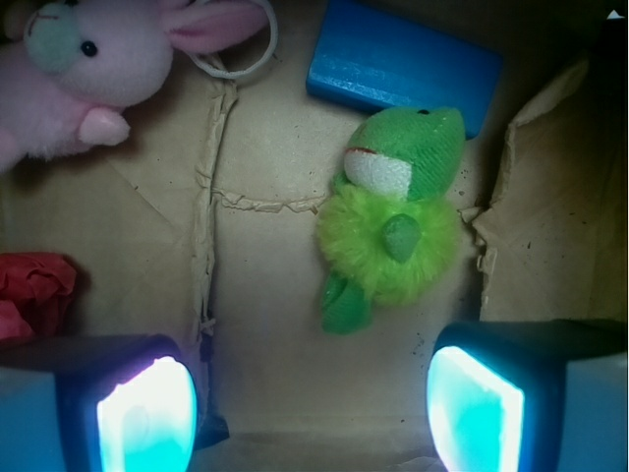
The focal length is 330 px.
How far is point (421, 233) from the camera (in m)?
0.088
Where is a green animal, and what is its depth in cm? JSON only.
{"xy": [392, 220], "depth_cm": 8.6}
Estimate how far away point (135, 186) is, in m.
0.119
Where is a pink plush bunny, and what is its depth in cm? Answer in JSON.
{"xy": [89, 64], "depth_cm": 8.1}
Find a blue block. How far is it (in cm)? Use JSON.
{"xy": [402, 64], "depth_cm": 10.6}
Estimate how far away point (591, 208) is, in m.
0.118
